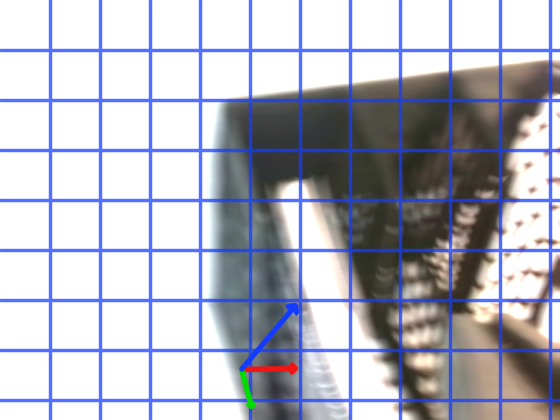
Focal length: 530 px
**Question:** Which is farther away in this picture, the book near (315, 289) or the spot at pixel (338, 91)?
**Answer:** The spot at pixel (338, 91).

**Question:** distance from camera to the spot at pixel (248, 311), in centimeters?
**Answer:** 38.5 centimeters.

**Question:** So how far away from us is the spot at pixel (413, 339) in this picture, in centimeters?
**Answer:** 54.4 centimeters.

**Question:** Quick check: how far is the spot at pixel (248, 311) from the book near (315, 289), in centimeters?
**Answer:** 9.8 centimeters.

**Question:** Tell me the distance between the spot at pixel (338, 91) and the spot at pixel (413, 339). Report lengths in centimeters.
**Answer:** 29.3 centimeters.

